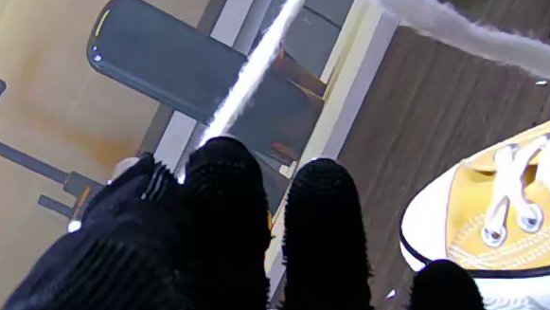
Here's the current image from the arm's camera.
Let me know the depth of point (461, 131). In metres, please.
That's 0.341 m.
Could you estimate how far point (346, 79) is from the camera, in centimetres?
Maybe 53.2 cm.
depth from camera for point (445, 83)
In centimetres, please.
It's about 38.7 cm away.
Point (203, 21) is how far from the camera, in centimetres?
52.2 cm from the camera.
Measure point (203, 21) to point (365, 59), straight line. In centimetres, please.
16.8 cm or so.
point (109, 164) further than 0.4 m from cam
Yes.
